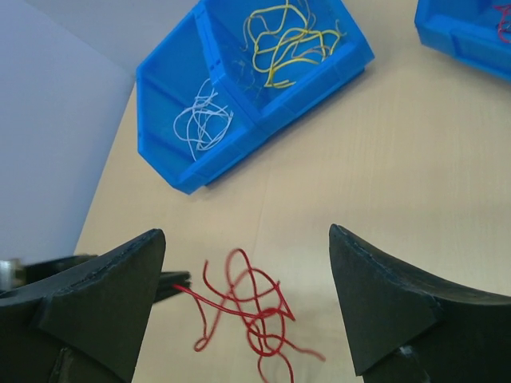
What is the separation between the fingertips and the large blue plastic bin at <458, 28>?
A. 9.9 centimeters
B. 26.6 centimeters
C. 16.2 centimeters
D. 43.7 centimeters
B. 26.6 centimeters
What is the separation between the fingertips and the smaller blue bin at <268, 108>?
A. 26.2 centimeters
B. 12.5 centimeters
A. 26.2 centimeters
